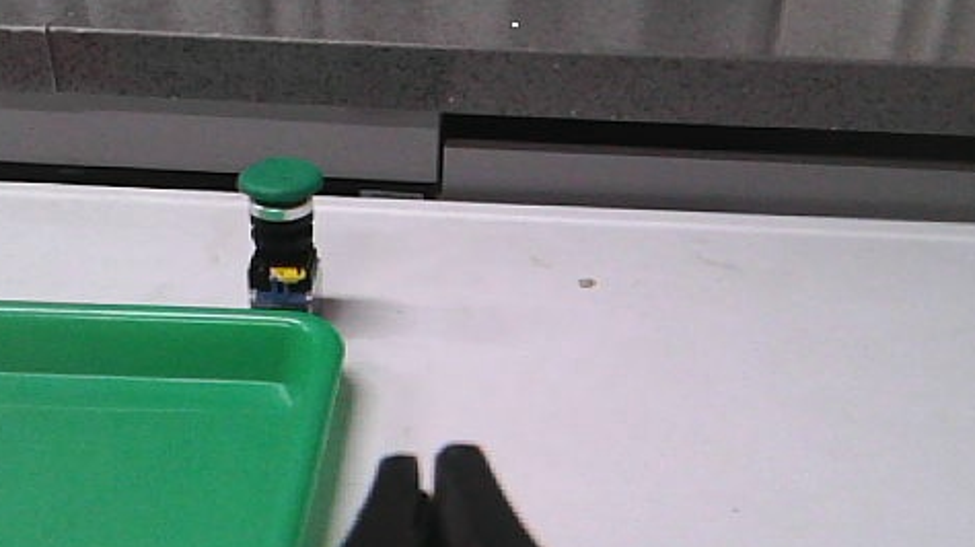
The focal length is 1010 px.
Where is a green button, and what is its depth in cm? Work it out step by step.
Pixel: (280, 181)
Opposite edges: (239, 181), (321, 181)
Size in the image = 321 − 239 = 82 px
True size ≈ 3.6 cm
Distance from the camera = focal length × true size / size in the image = 1010 × 3.6 / 82 = 44.3 cm
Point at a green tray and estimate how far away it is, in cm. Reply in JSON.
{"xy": [44, 511], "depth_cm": 37.1}
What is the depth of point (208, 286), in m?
0.517
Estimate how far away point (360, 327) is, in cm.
48.4
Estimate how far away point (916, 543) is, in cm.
36.6
